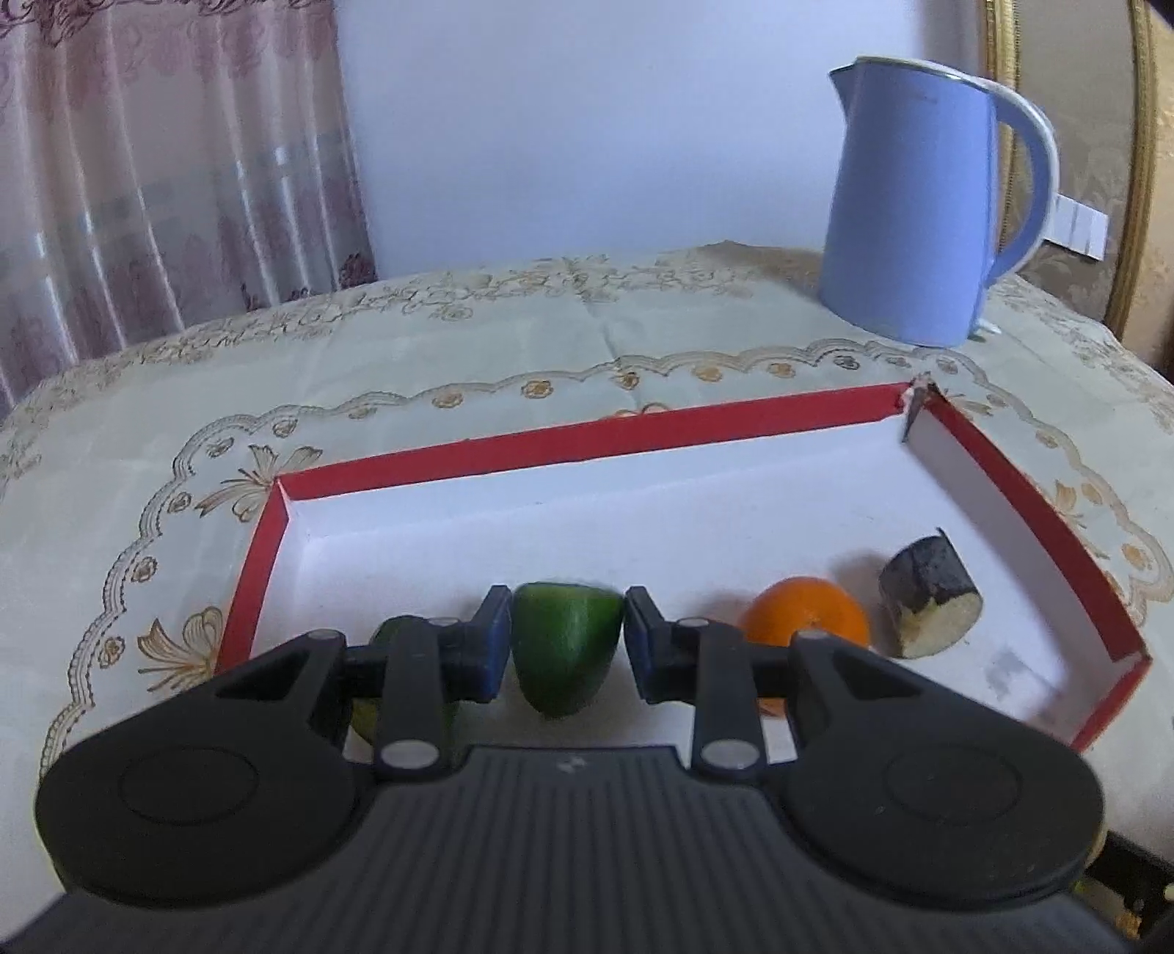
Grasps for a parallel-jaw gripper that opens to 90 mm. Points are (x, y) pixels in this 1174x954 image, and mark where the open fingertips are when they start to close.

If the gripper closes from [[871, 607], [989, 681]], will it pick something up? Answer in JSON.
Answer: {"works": false, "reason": "finger_hits_object"}

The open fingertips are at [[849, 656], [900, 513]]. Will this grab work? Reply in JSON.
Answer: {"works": false, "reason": "slips"}

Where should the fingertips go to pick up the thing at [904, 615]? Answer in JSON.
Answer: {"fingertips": [[864, 663], [987, 625]]}

